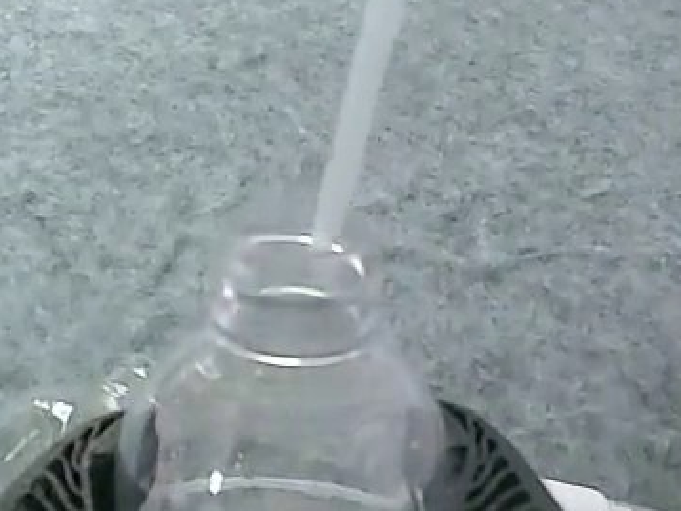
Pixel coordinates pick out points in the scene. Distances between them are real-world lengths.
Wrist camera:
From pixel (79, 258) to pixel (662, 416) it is 18.1 centimetres.
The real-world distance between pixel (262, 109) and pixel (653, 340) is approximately 15.3 centimetres.
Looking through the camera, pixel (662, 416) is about 25.8 centimetres away.
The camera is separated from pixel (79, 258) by 25.8 centimetres.
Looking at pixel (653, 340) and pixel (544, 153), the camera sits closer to pixel (653, 340).
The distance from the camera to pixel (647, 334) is 27.7 centimetres.
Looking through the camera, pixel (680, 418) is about 25.9 centimetres away.
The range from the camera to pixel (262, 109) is 30.8 centimetres.
